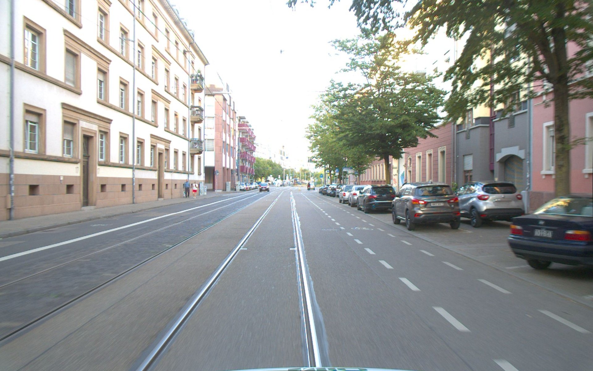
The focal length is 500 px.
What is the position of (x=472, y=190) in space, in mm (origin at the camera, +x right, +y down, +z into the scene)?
(6244, 290, 18244)

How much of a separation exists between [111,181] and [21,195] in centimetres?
967

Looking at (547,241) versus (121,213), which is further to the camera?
(121,213)

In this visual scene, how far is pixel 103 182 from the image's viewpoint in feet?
90.1

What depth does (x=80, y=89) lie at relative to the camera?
24411 millimetres

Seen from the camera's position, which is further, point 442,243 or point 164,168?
point 164,168

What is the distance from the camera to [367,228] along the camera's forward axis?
18.0 meters

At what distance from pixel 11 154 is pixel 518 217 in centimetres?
1730

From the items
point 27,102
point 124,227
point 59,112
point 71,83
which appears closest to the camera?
point 124,227

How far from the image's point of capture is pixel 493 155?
2845 cm

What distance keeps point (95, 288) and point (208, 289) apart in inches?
63.9

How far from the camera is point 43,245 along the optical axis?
12.3 m

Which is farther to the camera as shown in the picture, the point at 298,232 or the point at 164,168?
the point at 164,168

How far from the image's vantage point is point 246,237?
1446cm

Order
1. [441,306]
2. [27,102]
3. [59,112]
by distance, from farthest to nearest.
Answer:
[59,112], [27,102], [441,306]

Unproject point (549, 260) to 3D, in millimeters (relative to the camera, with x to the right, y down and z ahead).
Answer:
(4521, 1345, 9066)

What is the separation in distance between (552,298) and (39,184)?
777 inches

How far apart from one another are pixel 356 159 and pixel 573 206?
35288mm

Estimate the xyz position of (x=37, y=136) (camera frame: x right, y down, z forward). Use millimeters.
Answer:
(-11030, -1820, 20819)

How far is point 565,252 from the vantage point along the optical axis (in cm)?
816

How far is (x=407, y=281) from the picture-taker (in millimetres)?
8097

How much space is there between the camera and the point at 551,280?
27.5 feet

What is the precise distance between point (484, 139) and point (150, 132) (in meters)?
23.2
